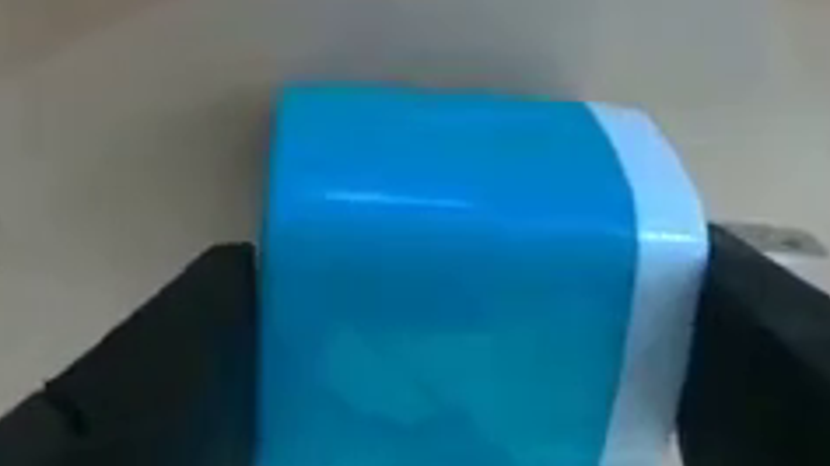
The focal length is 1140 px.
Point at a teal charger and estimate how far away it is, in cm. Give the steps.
Pixel: (488, 225)
Opposite edges: (262, 276), (695, 305)
Span in the image = √((695 − 262)² + (305 − 276)²) = 434 px
Physical span ≈ 3.7 cm
Distance = focal length × physical span / span in the image = 1140 × 3.7 / 434 = 9.7 cm
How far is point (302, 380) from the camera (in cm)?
10.0
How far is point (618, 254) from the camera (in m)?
0.096
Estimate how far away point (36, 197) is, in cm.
13.0
